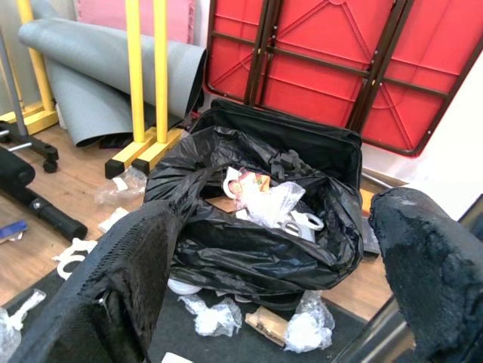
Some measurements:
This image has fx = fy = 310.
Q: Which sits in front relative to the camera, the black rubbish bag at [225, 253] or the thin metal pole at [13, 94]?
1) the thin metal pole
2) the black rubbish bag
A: 2)
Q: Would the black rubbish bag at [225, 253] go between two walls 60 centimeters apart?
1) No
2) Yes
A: 2)
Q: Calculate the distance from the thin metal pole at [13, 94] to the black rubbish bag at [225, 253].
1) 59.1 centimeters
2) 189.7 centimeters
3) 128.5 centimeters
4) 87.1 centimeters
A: 4)
